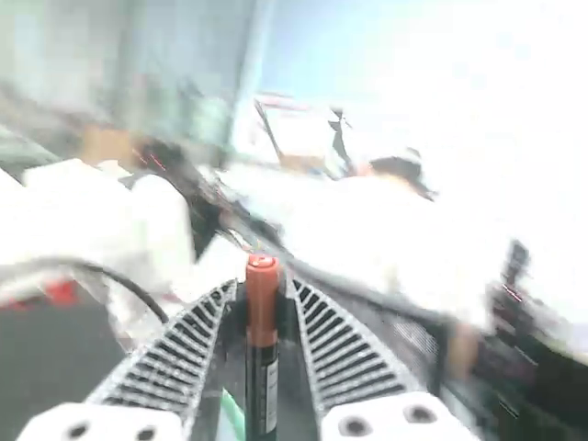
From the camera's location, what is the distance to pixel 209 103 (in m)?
2.487

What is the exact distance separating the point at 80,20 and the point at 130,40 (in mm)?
247

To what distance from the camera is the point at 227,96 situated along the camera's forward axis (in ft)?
8.322

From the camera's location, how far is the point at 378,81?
77.54 inches

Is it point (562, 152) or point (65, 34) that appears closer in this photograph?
point (562, 152)

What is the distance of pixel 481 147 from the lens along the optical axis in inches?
64.33

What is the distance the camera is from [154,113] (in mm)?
2323

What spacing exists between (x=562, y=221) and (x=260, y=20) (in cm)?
189.8

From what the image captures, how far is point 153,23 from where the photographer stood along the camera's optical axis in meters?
2.252

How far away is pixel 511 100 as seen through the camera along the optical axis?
5.156 feet

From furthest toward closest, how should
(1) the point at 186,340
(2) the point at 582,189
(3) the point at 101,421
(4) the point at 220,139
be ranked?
(4) the point at 220,139, (2) the point at 582,189, (1) the point at 186,340, (3) the point at 101,421

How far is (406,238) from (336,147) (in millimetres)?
1288

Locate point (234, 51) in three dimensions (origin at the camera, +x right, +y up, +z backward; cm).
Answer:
(-32.5, 97.8, -252.1)

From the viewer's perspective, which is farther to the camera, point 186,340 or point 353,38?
point 353,38

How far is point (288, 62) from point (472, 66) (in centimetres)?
99.0

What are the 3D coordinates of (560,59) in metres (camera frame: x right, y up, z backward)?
(0.944, 0.537, -1.446)

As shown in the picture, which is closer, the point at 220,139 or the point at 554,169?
the point at 554,169

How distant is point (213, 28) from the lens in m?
2.451

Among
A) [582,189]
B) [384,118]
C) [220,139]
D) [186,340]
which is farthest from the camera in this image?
[220,139]

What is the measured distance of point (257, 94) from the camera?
7.903 ft

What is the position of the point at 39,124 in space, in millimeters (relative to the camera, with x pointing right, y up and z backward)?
(-1141, 410, -1915)

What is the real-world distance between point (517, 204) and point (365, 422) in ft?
5.499

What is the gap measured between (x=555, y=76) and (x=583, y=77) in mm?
94
